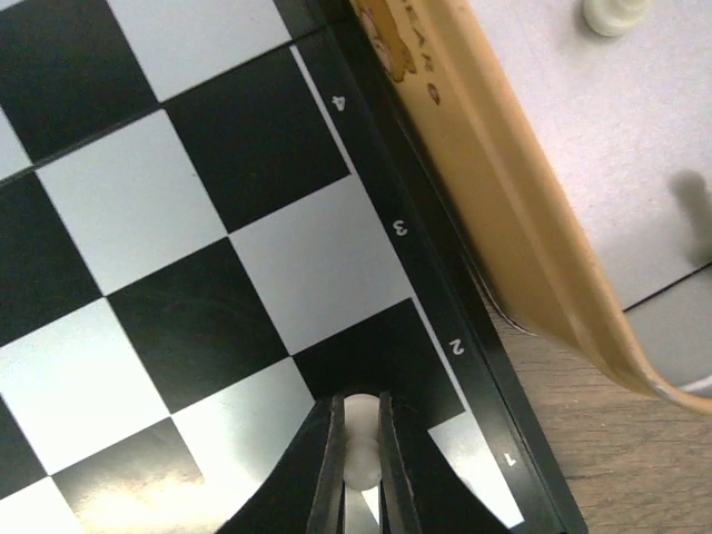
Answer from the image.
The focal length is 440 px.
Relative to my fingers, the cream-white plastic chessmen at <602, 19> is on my right.
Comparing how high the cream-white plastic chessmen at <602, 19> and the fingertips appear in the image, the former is higher.
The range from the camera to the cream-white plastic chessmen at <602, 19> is 107 mm.
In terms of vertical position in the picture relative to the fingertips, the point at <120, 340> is further up.
